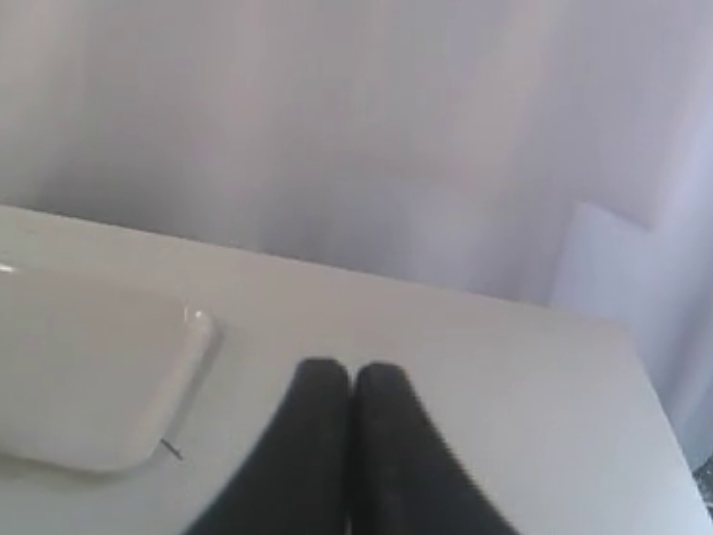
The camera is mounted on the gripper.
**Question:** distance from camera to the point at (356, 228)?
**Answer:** 83.2cm

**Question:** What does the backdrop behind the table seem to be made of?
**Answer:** It looks like thin, pale fabric or sheeting.

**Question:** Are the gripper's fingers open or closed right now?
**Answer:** The gripper looks closed, with its two fingers side by side.

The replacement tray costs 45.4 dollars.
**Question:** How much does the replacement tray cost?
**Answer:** 45.4 dollars

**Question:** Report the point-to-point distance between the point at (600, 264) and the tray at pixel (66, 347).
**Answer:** 44.4cm

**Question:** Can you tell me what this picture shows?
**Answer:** A dark gripper reaches over a pale table with a shallow, light-colored tray on the left and a whitish, curtain-like backdrop behind.

